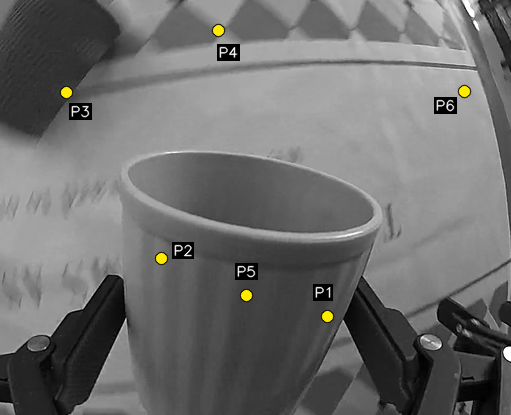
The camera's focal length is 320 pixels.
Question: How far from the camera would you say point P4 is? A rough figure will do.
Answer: About 232 millimeters from the camera.

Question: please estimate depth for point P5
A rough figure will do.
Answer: Roughly 78 millimeters from the viewpoint.

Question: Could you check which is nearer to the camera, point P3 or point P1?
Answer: Point P1 is in front.

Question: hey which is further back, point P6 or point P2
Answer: Point P6 is the farther one.

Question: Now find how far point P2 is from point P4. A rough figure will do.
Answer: roughly 219 millimeters

